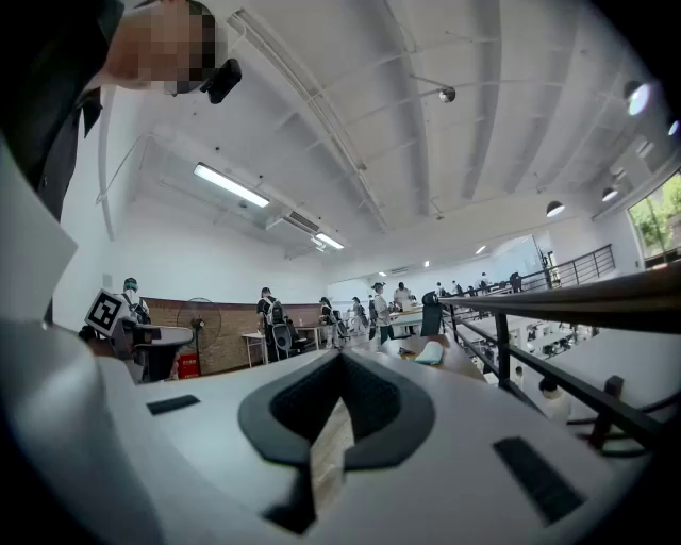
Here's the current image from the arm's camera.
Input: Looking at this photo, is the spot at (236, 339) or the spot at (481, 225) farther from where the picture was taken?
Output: Of the spot at (236, 339) and the spot at (481, 225), the more distant from the viewpoint is the spot at (481, 225).
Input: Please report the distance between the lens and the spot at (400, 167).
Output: The camera sees the spot at (400, 167) at a depth of 9.2 feet.
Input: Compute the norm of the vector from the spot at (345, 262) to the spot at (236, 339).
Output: Taking depth into account, the spot at (345, 262) and the spot at (236, 339) are 13.1 feet apart.
